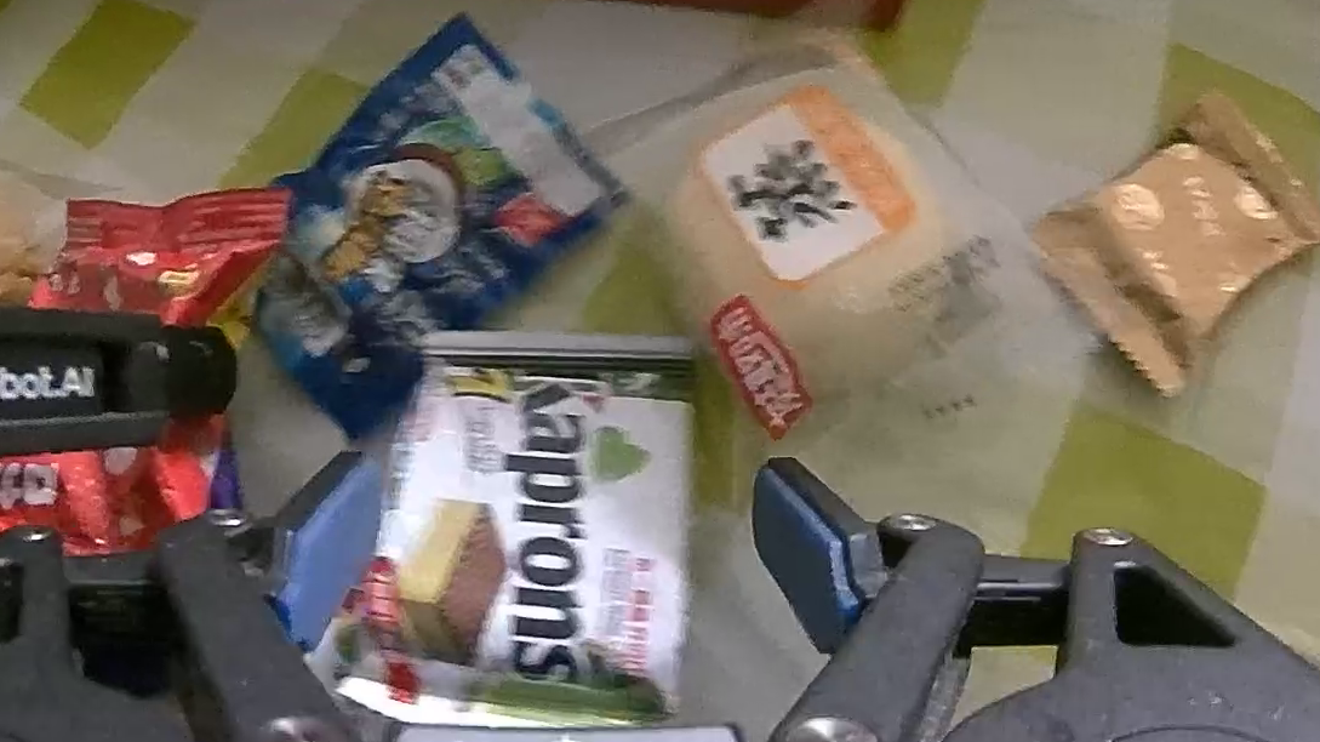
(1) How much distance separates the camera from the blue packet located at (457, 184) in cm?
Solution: Approximately 20.6 centimetres
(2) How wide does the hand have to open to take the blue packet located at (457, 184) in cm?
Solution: Approximately 8.7 centimetres
